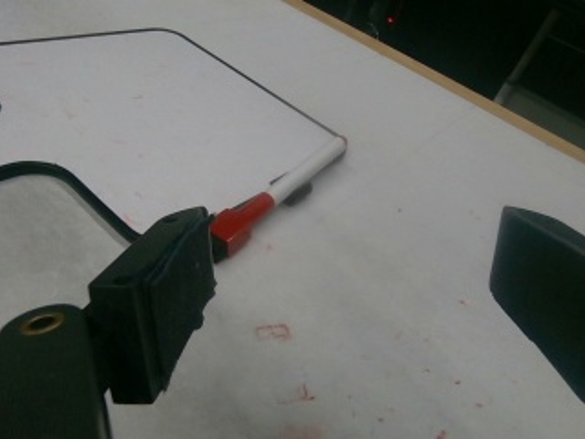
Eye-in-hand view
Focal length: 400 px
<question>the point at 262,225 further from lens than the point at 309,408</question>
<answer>yes</answer>
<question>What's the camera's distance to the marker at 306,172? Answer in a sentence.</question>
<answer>The marker at 306,172 sits about 235 mm away.</answer>
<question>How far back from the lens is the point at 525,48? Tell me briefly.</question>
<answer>Estimated at 1399 mm.</answer>
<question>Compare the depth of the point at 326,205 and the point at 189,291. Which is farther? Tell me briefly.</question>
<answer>Looks like the point at 326,205.</answer>
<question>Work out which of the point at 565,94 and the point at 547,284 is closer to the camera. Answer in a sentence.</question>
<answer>The closer one is the point at 547,284.</answer>
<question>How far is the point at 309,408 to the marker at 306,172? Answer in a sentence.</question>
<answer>They're about 132 mm apart.</answer>
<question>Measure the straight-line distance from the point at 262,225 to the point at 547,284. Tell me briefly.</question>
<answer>Looks like 146 mm.</answer>
